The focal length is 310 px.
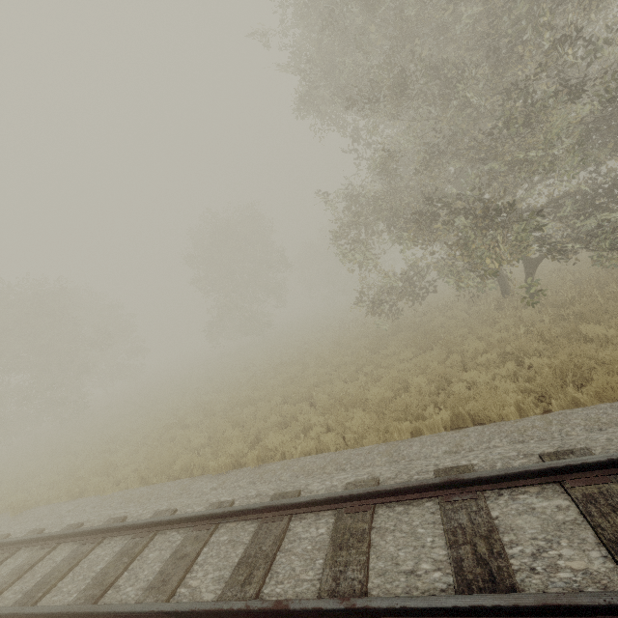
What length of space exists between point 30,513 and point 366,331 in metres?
15.5

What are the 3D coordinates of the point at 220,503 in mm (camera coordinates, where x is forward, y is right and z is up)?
(5766, -1649, -3631)

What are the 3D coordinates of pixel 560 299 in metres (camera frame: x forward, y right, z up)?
(11.13, 9.06, 0.33)

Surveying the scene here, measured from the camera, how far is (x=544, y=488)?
12.2 ft

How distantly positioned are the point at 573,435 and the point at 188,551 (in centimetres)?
605

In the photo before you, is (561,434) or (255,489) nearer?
(561,434)

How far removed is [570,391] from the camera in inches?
231

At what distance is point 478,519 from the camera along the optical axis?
11.6 ft

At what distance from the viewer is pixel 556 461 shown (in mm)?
3734

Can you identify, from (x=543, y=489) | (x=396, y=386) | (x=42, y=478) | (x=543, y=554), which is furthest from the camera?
(x=42, y=478)

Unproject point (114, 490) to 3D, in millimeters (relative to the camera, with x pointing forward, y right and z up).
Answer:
(9297, -5854, -5447)

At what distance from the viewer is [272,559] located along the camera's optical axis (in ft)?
13.4

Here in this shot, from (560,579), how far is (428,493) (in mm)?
1541

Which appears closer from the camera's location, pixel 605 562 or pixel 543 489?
pixel 605 562

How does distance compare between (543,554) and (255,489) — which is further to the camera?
(255,489)

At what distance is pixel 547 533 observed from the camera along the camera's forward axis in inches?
125

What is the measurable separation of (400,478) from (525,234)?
701 cm

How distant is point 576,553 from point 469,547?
0.92 m

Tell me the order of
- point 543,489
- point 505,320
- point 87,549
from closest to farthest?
point 543,489 → point 87,549 → point 505,320

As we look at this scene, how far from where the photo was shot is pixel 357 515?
4.28 m

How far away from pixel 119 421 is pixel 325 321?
62.7 ft

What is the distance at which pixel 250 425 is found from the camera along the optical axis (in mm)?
10234

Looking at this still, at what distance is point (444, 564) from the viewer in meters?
3.26
